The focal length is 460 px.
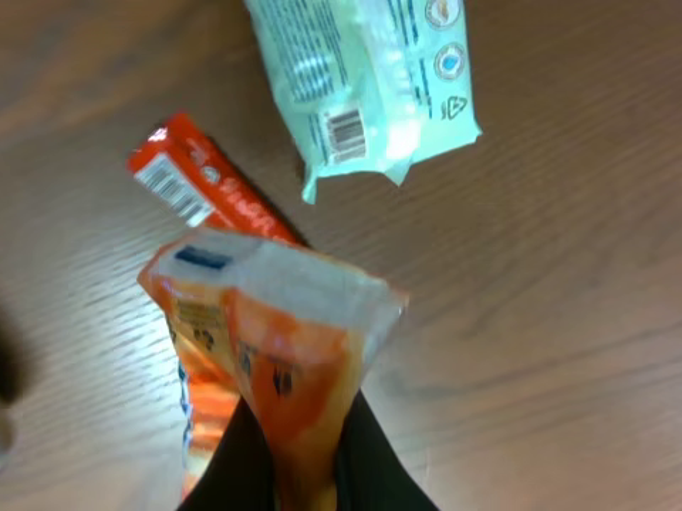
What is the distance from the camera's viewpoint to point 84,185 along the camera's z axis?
0.18 metres

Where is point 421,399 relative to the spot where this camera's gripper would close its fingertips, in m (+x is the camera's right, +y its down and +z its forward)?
(0.057, 0.050, 0.182)

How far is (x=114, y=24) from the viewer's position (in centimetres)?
16.7

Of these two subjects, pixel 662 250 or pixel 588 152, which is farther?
pixel 662 250

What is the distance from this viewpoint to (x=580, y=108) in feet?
0.76

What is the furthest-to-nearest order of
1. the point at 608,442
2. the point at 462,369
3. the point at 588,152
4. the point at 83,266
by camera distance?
the point at 608,442, the point at 462,369, the point at 588,152, the point at 83,266

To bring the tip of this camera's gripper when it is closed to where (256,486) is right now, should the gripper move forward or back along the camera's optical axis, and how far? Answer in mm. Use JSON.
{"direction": "back", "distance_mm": 35}

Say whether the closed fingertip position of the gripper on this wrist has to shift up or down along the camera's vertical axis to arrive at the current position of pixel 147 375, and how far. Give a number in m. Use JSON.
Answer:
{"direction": "down", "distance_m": 0.027}

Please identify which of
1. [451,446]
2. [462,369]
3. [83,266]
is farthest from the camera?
[451,446]

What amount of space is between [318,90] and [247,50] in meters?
0.04

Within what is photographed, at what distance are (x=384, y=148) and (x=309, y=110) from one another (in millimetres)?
34

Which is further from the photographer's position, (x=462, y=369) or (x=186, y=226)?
(x=462, y=369)

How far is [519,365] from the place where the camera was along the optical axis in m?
0.29

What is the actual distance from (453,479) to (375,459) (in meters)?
0.28

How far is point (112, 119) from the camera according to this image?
17.9 cm

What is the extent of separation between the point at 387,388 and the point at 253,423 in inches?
8.01

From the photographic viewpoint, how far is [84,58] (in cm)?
16.8

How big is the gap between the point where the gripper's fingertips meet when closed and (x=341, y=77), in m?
0.13

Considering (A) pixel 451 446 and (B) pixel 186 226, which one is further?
(A) pixel 451 446

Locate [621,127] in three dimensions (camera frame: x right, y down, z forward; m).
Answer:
(0.137, -0.063, 0.241)

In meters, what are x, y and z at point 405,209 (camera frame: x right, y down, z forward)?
(0.031, -0.022, 0.228)

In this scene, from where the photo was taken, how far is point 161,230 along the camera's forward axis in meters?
0.20

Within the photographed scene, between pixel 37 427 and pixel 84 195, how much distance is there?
12.9 centimetres

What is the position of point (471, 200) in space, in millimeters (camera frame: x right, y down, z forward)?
(63, -27, 235)

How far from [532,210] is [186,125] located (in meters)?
0.17

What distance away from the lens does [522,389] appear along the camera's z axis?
29.4 centimetres

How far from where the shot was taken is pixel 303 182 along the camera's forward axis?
0.21 m
